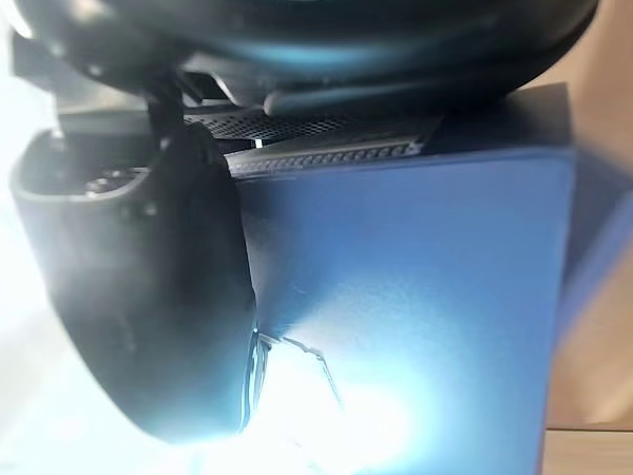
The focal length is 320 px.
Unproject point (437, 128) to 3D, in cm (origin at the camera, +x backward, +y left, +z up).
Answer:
(-6.2, -2.4, 2.1)

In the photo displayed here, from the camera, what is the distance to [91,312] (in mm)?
52

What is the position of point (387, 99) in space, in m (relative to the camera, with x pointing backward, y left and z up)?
(-0.062, -0.014, 0.027)

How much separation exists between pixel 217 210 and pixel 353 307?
0.121 ft

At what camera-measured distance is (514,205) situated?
5.5cm

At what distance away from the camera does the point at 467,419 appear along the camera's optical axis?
8.3 cm

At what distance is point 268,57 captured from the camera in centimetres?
5.0

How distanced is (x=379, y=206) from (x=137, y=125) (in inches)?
1.71

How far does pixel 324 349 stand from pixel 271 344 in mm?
14

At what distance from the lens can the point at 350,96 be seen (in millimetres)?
60

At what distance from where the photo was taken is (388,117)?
67 mm

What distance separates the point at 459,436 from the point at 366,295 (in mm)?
53

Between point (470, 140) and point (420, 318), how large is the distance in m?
0.038

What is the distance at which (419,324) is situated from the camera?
0.072m

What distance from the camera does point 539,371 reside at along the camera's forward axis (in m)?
0.071

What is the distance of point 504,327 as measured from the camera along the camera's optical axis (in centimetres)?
6.7

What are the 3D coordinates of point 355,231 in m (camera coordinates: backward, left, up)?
(-0.064, -0.008, 0.001)

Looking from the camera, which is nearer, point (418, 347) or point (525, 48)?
point (525, 48)

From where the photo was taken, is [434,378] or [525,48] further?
[434,378]

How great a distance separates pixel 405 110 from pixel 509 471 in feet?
0.334
